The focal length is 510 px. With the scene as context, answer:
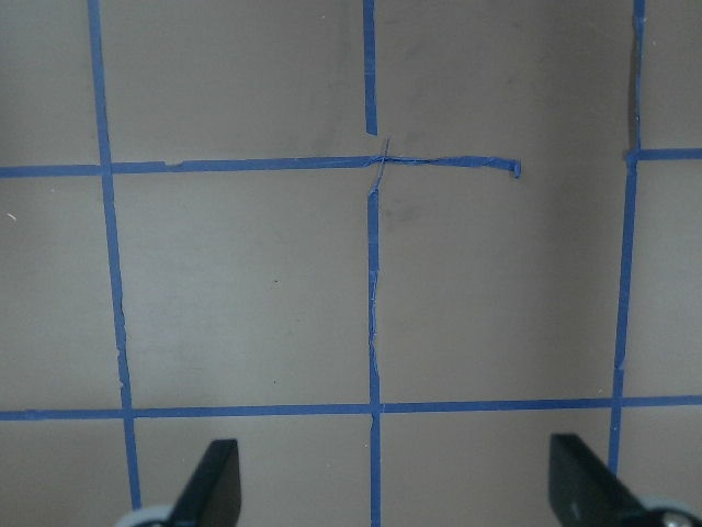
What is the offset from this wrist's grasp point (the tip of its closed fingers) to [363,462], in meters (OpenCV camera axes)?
(-0.001, 0.139, 0.348)

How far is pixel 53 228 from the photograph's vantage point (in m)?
0.470

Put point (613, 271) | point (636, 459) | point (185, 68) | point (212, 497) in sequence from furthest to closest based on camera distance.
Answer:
1. point (636, 459)
2. point (613, 271)
3. point (185, 68)
4. point (212, 497)

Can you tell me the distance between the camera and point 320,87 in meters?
0.449

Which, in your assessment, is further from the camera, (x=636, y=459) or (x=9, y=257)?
(x=636, y=459)

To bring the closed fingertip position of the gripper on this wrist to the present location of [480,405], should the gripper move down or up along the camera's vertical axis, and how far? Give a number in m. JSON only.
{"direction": "down", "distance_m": 0.079}

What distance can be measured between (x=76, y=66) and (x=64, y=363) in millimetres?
277

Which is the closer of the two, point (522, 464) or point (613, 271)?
point (613, 271)

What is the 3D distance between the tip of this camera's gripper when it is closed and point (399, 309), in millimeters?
324

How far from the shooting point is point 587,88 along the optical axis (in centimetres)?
44.8

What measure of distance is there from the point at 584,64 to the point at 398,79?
0.163 m

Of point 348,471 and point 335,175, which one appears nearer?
point 335,175

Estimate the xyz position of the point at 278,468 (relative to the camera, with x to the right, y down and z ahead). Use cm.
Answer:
(-7.4, 20.3, 50.9)

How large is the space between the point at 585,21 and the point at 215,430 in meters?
0.508

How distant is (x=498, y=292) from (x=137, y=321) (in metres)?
0.343

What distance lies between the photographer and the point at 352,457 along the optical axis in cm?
50.7

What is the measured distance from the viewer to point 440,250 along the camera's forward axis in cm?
47.3

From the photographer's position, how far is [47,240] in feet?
1.548

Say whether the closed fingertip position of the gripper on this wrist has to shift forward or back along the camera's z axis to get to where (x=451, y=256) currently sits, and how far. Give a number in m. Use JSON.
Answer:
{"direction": "forward", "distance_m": 0.313}

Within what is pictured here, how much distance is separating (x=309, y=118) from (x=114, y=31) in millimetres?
184

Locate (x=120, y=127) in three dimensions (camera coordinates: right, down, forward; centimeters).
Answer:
(-20.8, -12.3, 45.5)

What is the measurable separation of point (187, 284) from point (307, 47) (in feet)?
0.790

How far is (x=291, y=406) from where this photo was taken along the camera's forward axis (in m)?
0.499

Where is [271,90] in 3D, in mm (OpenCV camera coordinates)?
(-71, -154, 449)

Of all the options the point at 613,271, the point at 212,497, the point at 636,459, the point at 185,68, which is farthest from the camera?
the point at 636,459

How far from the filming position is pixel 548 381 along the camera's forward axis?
49.4 cm

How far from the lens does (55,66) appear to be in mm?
446
